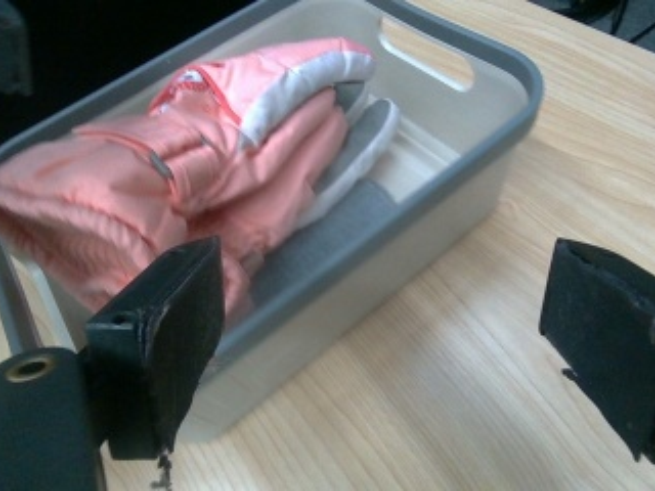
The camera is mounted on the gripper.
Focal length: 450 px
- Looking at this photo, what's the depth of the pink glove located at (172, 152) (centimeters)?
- Somewhere near 17.8 centimeters.
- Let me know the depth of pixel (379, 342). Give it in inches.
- 9.7 inches, roughly.
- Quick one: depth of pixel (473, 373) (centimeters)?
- That's 22.9 centimeters.
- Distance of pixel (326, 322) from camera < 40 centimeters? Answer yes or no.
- yes
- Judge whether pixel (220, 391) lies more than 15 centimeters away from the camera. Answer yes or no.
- yes
